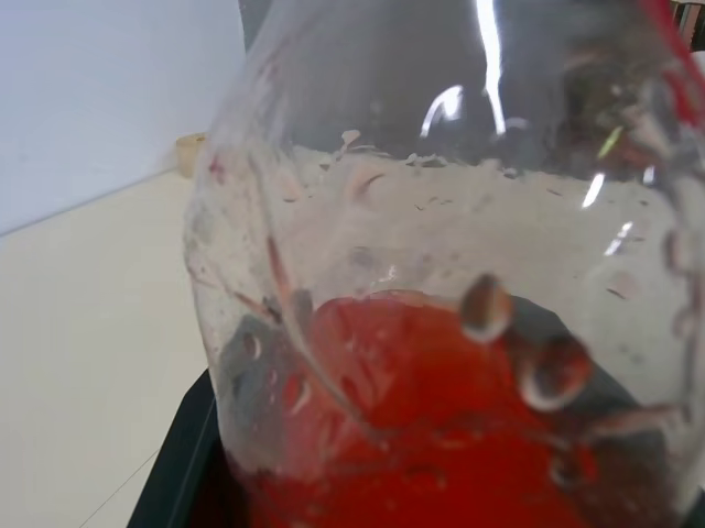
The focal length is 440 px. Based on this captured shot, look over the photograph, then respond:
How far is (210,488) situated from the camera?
0.206ft

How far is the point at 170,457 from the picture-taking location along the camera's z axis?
63 millimetres

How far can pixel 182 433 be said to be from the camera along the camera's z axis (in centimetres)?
6.5

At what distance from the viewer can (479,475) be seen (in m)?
0.072

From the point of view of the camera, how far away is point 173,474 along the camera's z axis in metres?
0.061

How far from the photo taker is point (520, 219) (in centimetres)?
17.6

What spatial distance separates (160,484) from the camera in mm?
60

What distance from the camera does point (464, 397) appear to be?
87mm

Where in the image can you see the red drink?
(431, 430)

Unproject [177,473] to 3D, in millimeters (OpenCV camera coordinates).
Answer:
(-25, 29, 61)
